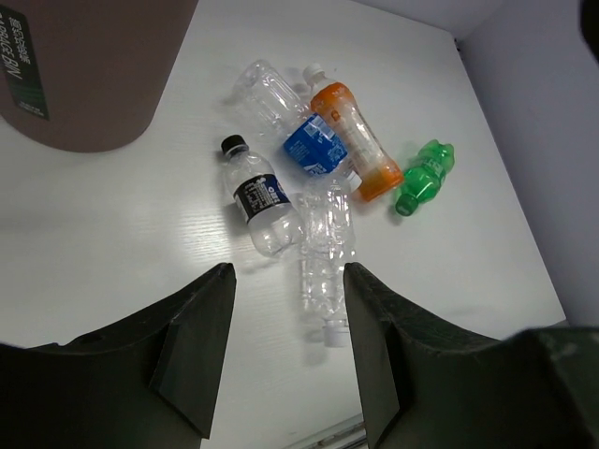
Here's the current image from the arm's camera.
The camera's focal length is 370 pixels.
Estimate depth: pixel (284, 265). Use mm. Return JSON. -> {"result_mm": 452}
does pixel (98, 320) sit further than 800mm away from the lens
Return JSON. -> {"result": false}
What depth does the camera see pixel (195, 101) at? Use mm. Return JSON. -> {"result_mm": 461}
